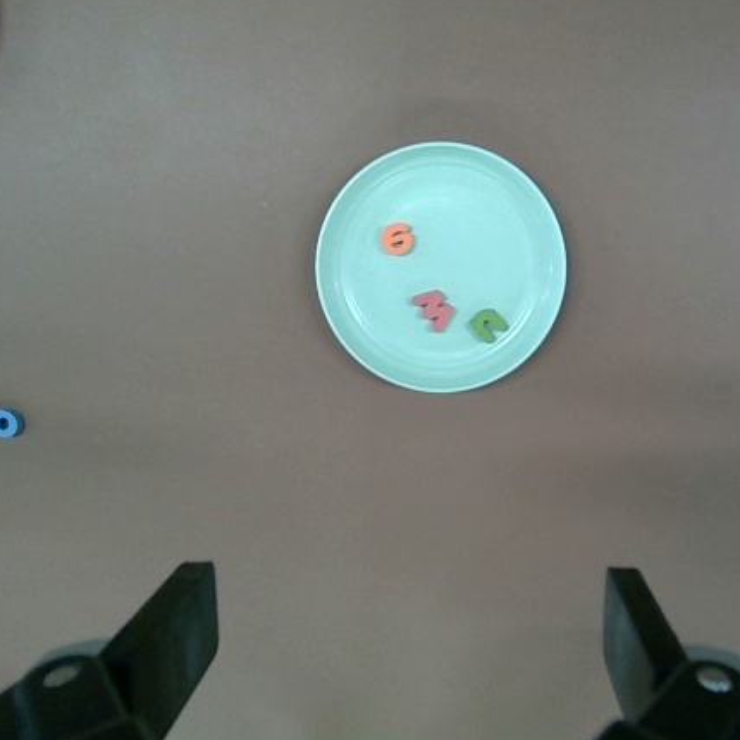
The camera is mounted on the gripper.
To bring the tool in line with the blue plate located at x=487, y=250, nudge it right.
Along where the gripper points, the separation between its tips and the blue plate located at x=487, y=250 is 39.2 cm.
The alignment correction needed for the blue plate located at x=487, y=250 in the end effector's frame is 3.7 cm right and 8.8 cm up.
